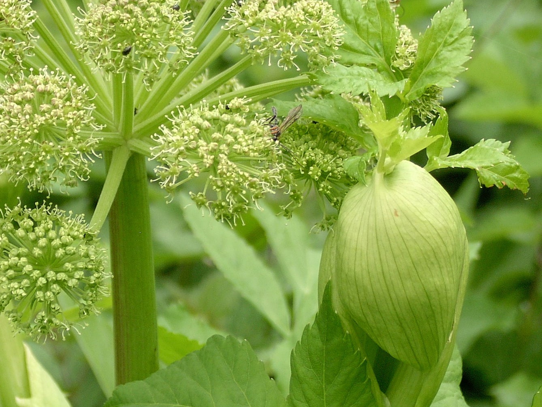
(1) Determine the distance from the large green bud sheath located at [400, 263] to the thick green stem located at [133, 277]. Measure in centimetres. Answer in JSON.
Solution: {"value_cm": 8.9}
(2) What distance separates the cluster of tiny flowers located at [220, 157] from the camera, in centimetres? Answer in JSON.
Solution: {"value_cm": 33.7}
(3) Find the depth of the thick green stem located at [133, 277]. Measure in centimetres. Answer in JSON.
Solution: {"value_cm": 36.4}
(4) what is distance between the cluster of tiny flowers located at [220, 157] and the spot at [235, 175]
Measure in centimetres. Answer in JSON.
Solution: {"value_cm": 0.7}
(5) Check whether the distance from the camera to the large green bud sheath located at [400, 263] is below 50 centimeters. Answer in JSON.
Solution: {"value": true}
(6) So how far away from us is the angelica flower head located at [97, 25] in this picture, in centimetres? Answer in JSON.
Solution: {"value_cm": 34.4}
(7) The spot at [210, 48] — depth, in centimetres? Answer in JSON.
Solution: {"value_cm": 36.9}
